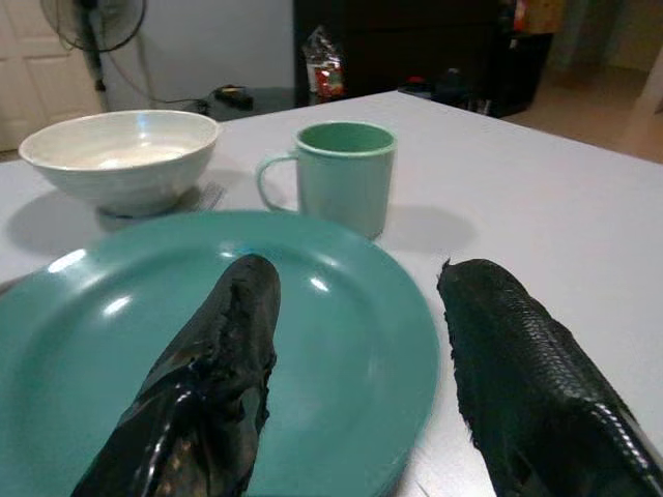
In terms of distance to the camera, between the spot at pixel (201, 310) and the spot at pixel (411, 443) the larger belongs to the spot at pixel (411, 443).
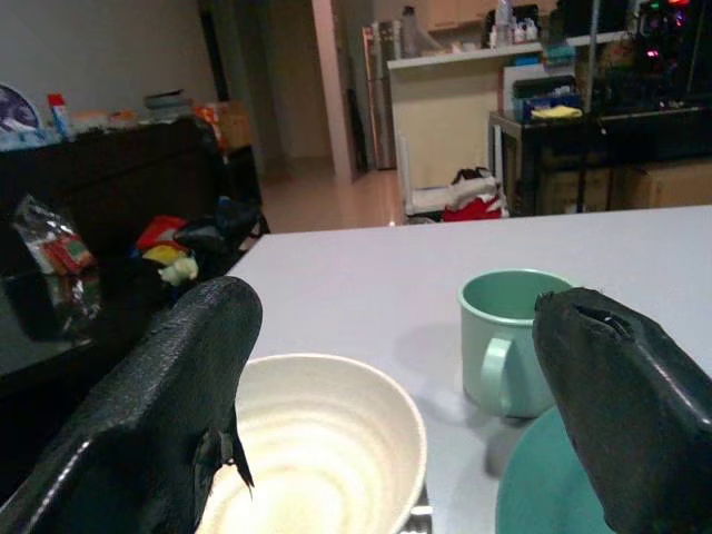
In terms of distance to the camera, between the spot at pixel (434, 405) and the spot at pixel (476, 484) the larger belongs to the spot at pixel (434, 405).
